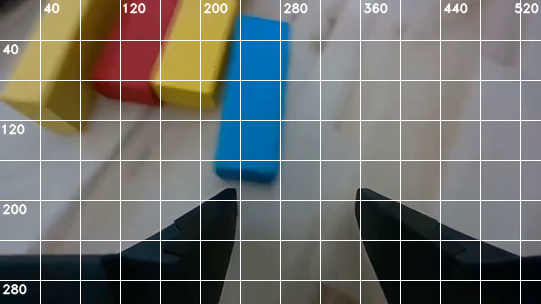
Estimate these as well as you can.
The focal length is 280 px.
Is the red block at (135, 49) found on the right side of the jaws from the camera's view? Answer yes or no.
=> No
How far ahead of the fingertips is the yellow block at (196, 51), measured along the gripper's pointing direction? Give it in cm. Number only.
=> 2.5
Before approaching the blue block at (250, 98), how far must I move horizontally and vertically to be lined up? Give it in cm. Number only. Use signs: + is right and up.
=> [-1.9, 3.9]
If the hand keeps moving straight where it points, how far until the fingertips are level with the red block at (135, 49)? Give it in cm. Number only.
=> 2.4
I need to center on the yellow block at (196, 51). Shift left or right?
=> left
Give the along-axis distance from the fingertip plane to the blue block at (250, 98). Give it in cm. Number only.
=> 1.5
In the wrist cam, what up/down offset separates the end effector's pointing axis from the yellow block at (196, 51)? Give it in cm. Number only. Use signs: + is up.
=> 5.7
